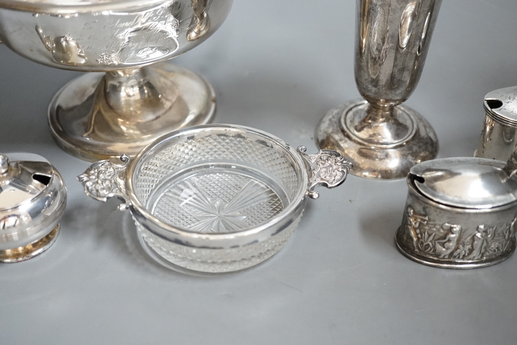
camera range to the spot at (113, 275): 17.3 inches.
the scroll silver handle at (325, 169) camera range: 17.2 inches.
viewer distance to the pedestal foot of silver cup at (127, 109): 20.3 inches.
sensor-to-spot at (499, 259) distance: 17.3 inches.
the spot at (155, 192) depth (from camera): 18.4 inches.
